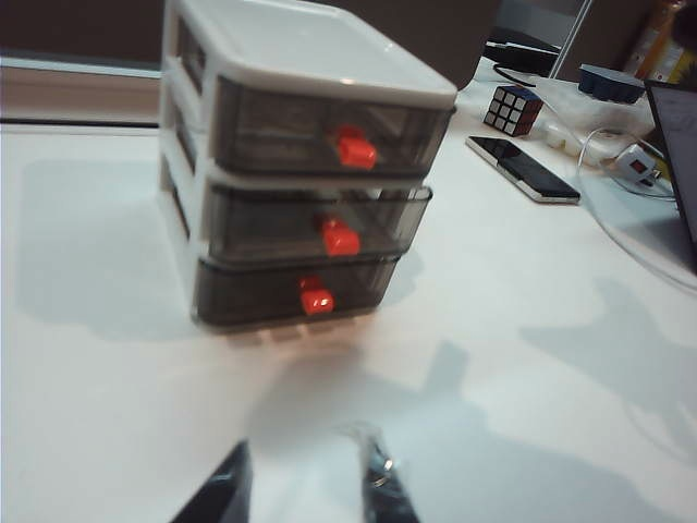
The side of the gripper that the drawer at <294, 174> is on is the left.
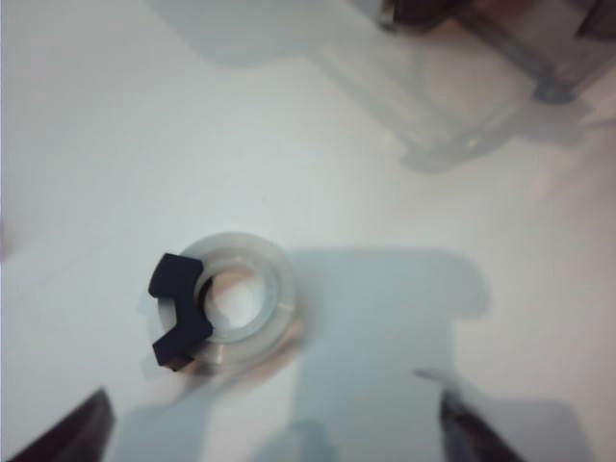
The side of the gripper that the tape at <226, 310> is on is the left.
